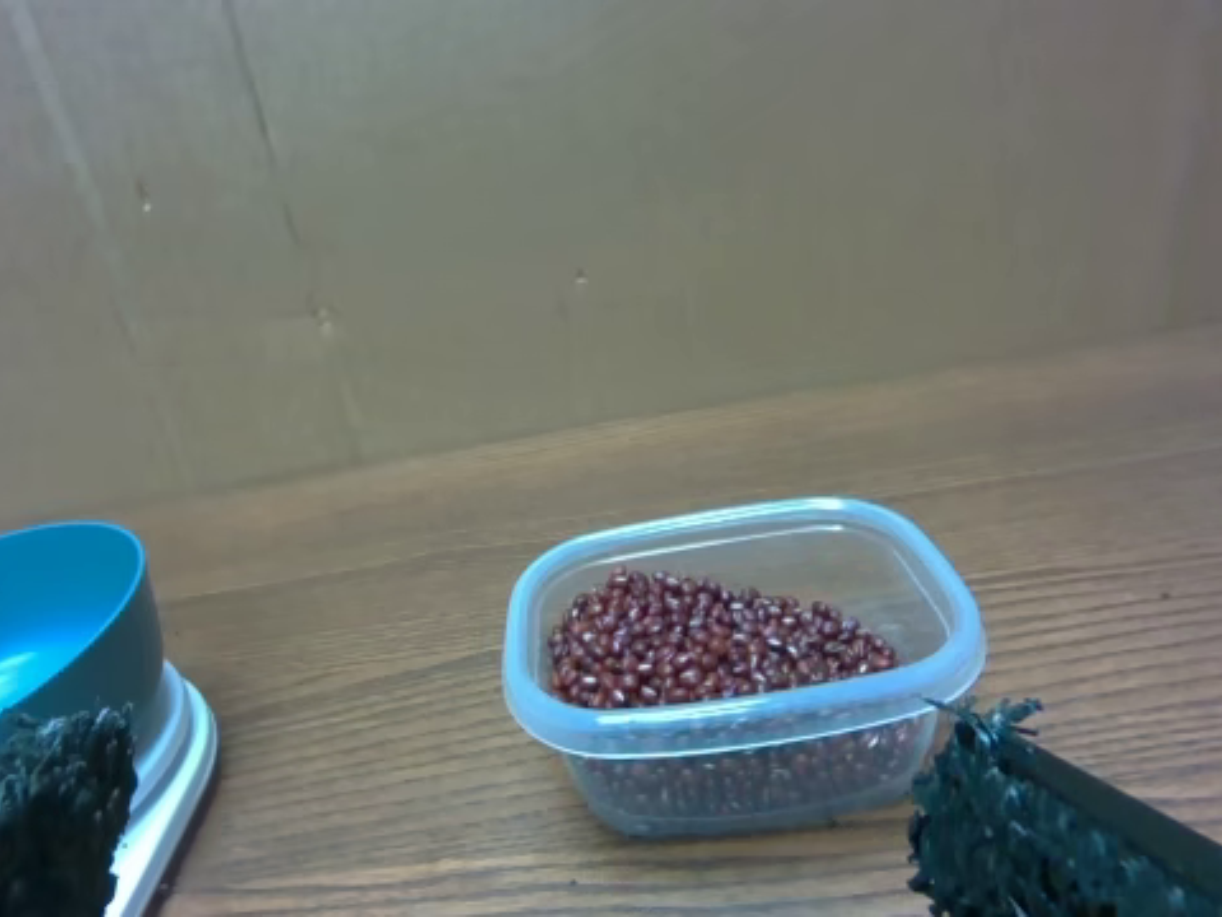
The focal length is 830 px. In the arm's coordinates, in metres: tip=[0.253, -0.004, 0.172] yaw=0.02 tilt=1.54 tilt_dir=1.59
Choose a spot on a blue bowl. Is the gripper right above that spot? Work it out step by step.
Blue bowl: pixel (14, 627)
Going straight down, the gripper lands: below the image
Error right in the image ~ -0.280 m
Error up in the image ~ 0.245 m
Image right, in the arm's axes = (cos(yaw), sin(yaw)) = (cos(0.02), sin(0.02)) = (1.000, 0.020)
Image up, in the arm's axes = (-sin(yaw), cos(yaw)) = (-0.020, 1.000)
Move = error right * image right + error up * image up = -0.280 * (1.000, 0.020) + 0.245 * (-0.020, 1.000) = (-0.285, 0.239) m
Target = tip + move = (0.253, -0.004) + (-0.285, 0.239) = (-0.032, 0.235) m
Length of the move = sqrt((-0.285)**2 + 0.239**2) = 0.372 m
Lined up (within 0.02 m)? 0.372 >= 0.02, so no
